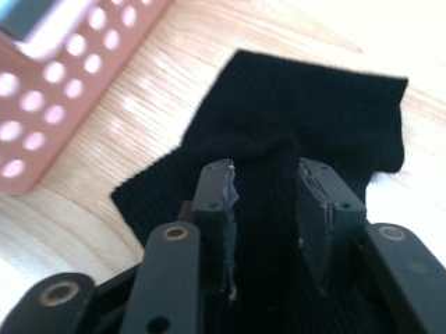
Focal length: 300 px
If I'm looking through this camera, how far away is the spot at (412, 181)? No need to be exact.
6 inches
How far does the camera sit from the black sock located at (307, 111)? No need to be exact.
6 inches
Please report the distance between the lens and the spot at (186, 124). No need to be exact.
6 inches
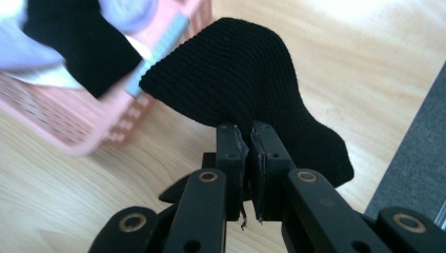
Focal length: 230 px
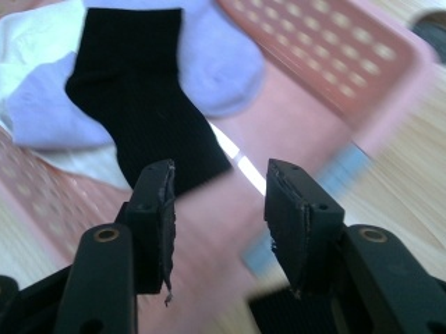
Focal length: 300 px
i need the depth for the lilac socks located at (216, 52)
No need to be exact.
10 inches
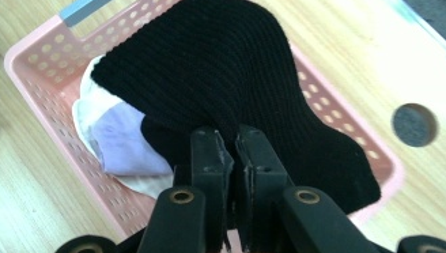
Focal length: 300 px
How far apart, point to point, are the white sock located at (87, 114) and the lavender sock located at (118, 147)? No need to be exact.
2 inches
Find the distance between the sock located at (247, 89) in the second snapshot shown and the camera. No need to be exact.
5 inches
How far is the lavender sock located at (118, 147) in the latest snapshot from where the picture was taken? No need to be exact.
11 inches
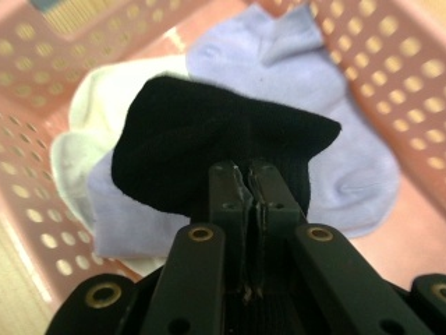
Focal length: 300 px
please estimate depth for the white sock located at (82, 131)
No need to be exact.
8 inches
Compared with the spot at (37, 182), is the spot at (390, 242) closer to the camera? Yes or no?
no
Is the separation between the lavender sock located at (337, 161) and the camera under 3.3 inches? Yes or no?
no
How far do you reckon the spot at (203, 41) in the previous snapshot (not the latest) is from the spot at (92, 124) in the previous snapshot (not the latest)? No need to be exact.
9 inches
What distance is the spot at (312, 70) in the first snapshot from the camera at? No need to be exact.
6 inches
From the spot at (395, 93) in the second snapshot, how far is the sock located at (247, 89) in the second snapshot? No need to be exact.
9 inches
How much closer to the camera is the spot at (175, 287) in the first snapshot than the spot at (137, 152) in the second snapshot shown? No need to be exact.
8 inches
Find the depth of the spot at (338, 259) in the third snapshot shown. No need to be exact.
3 inches
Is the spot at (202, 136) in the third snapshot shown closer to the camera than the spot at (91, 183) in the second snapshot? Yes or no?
yes
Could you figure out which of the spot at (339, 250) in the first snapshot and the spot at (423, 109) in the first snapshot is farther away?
the spot at (423, 109) in the first snapshot
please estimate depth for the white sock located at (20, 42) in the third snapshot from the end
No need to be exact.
10 inches
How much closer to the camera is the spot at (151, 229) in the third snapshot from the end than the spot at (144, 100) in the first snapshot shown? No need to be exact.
4 inches
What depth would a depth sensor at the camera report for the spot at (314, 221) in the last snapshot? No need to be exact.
8 inches
